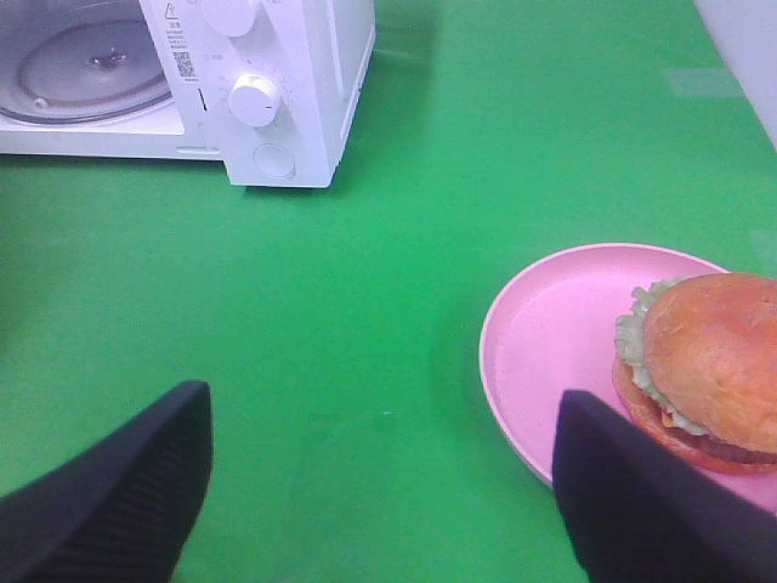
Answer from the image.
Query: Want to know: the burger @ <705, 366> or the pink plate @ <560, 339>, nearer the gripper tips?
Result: The burger
